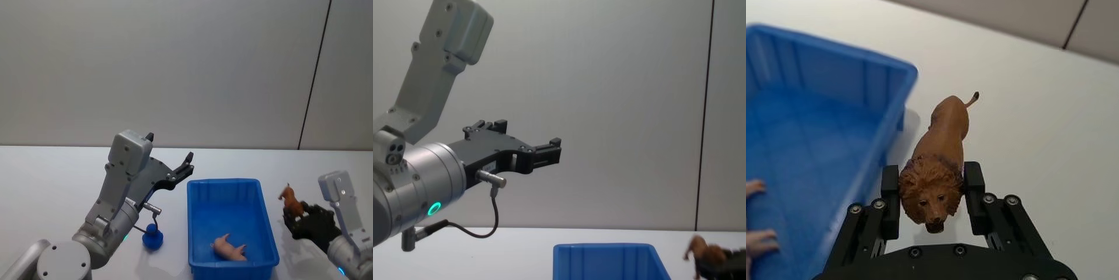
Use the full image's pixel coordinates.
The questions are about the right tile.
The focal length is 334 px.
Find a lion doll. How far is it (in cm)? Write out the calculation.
Location: (939, 141)
Opposite edges: (911, 155), (963, 164)
Apparent size = √((963 − 911)² + (164 − 155)²) = 53 px
Physical size ≈ 2.6 cm
Depth = focal length × physical size / apparent size = 334 × 2.6 / 53 = 16.4 cm
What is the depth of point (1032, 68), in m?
0.43
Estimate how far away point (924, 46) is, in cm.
44.7
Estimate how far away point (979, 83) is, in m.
0.41
